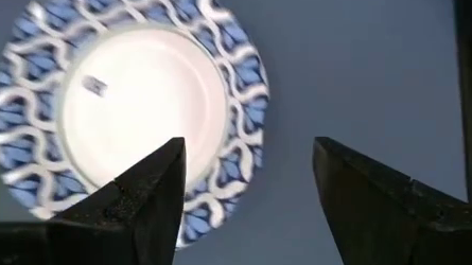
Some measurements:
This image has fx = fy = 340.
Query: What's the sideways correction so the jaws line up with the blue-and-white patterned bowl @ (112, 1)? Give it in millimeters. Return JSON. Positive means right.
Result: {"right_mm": -84}
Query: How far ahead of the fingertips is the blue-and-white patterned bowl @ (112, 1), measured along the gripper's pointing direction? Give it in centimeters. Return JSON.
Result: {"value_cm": 15.0}
